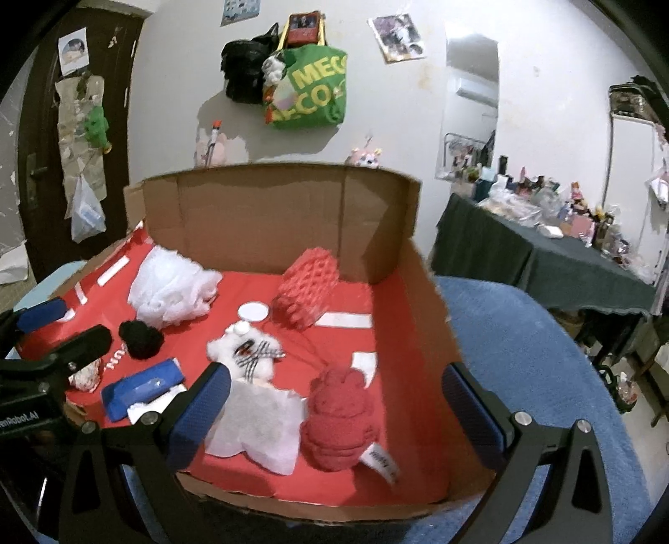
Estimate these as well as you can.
Identify whichever of point (180, 171) and the blue blanket at (522, 355) lies farther from the camera.
point (180, 171)

Estimate the distance from the camera to the green bag. (Unit: centimetres)
76.2 centimetres

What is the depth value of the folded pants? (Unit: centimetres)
not in this picture

Where in the image do you see a red plush bunny, and how far from the camera (in centimetres)?
(340, 418), 13.0 centimetres

